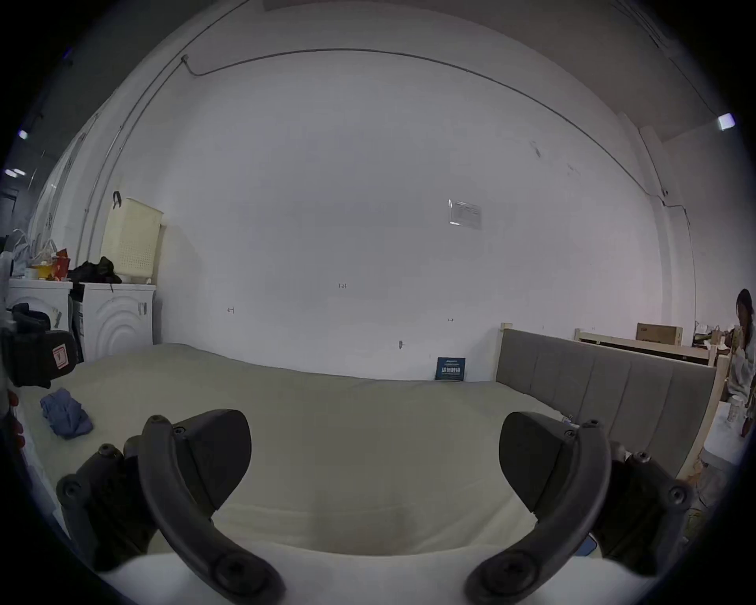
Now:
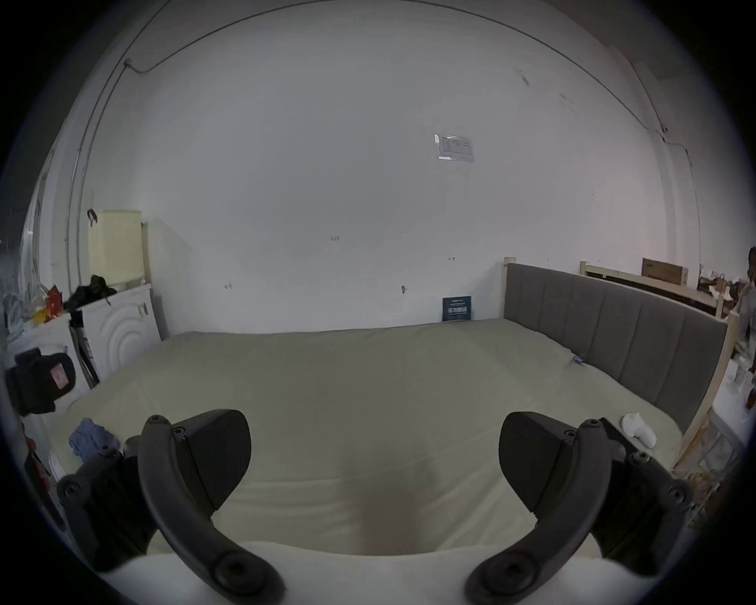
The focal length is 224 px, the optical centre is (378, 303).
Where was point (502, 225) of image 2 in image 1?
[502, 292]
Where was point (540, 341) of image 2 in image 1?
[530, 403]
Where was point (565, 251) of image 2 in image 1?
[561, 319]
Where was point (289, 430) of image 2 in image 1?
[271, 459]
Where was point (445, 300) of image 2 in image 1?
[440, 360]
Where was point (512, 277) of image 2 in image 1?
[507, 342]
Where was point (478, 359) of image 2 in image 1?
[468, 417]
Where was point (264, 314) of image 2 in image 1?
[260, 345]
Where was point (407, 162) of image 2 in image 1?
[420, 222]
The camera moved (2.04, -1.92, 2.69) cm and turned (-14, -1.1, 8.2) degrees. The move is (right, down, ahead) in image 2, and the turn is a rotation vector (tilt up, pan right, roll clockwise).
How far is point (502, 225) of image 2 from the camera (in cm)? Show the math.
Same point in image 1: (502, 292)
Lens distortion: too large to triangulate
Estimated depth ≈ 113.3 cm
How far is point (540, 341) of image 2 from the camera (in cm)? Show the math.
Same point in image 1: (530, 403)
Lens distortion: too large to triangulate
Estimated depth ≈ 74.3 cm
